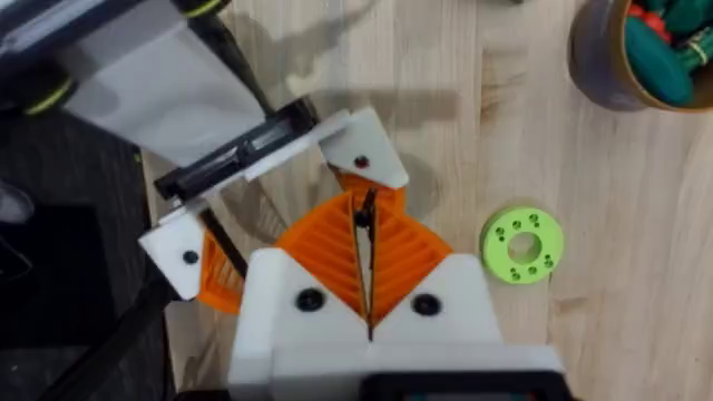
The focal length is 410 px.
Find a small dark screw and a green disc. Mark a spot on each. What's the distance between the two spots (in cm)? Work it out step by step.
Small dark screw: at (310, 296), depth ≈ 14.0 cm
Green disc: at (520, 266), depth ≈ 44.8 cm
Offset in the image plane ≈ 19.8 cm
Depth offset = 44.8 − 14.0 = 30.8 cm
Total distance = √(offset in the image plane² + depth offset²) = √(19.8² + 30.8²) = 36.6 cm
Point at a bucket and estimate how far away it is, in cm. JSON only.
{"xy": [599, 68], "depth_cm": 36.6}
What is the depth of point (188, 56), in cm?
16.6
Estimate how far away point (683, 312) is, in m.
0.489
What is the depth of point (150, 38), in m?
0.148
